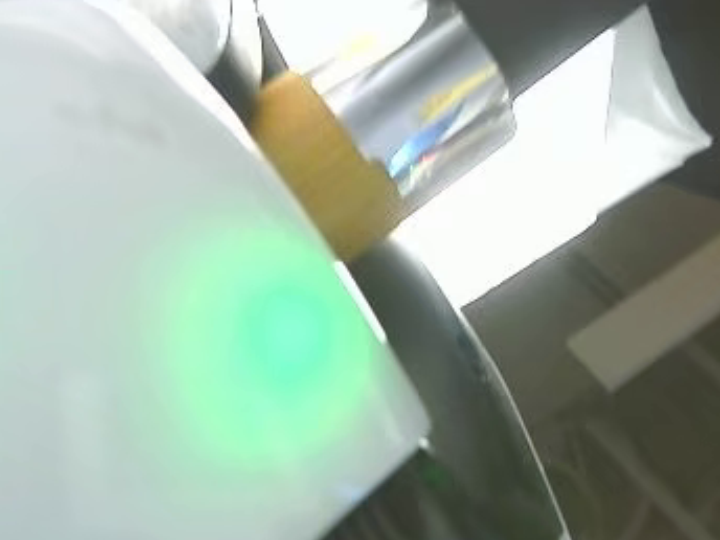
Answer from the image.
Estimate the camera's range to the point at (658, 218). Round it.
2.1 metres
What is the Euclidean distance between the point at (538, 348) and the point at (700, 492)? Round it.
0.6 metres
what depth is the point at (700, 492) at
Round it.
2.0 metres
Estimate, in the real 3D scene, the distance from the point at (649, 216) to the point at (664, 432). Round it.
0.7 metres
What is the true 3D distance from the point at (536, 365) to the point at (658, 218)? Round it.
0.6 metres
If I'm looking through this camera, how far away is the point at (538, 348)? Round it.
2.1 metres
